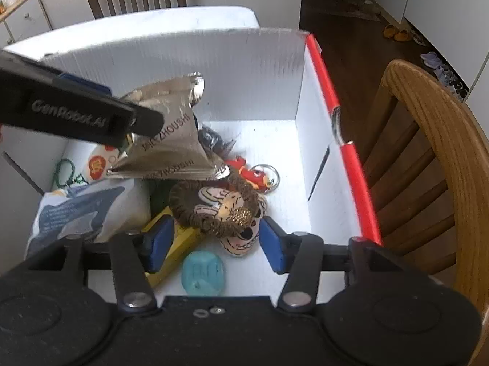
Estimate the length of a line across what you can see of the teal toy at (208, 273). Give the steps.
True size ≈ 3.3 cm
Edges: (180, 273), (225, 273)
Size in pixels = 225 - 180 = 45 px
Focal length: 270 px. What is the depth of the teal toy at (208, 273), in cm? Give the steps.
Distance from the camera = focal length × true size / size in pixels = 270 × 3.3 / 45 = 19.8 cm
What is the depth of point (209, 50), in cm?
22.7
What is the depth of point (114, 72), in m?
0.24
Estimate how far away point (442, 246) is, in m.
0.80
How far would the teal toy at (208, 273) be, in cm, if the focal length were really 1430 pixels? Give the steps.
Distance from the camera = focal length × true size / size in pixels = 1430 × 3.3 / 45 = 104.9 cm
